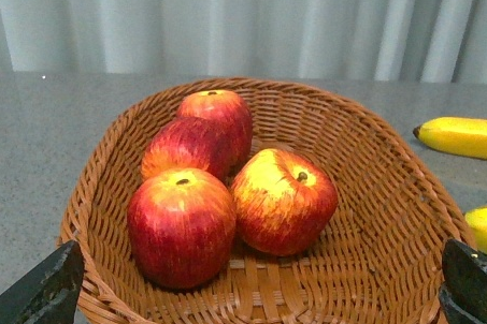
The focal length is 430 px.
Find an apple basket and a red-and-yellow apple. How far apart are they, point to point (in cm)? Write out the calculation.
Apple basket: at (332, 320), depth ≈ 24.6 cm
Red-and-yellow apple: at (180, 212), depth ≈ 23.9 cm
Gap across the image ≈ 10.7 cm
Depth gap = 24.6 - 23.9 = 0.7 cm
Total distance = √(gap across the image² + depth gap²) = √(10.7² + 0.7²) = 10.7 cm
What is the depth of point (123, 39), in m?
0.64
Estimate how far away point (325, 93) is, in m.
0.41
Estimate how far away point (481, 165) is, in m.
0.43
